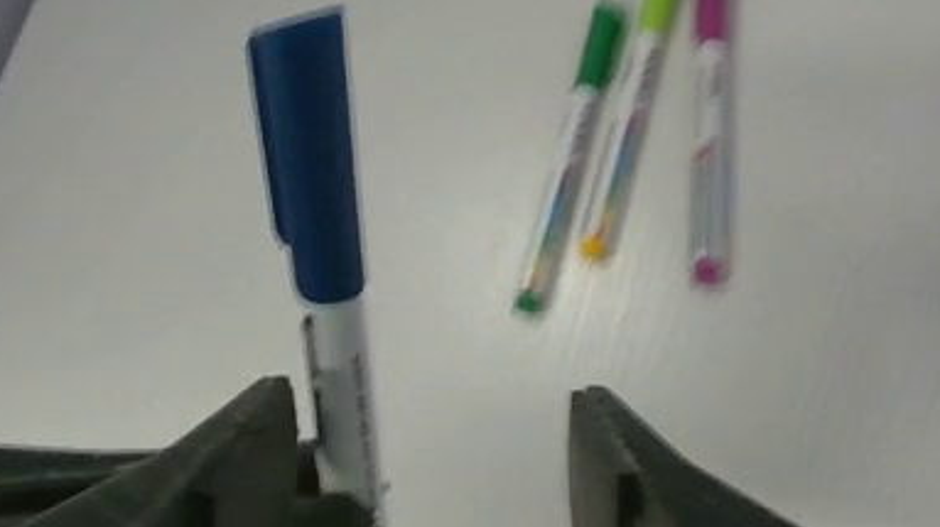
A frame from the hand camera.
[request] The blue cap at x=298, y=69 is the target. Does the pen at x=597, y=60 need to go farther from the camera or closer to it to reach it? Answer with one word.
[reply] closer
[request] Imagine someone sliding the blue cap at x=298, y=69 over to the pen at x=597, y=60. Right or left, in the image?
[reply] right
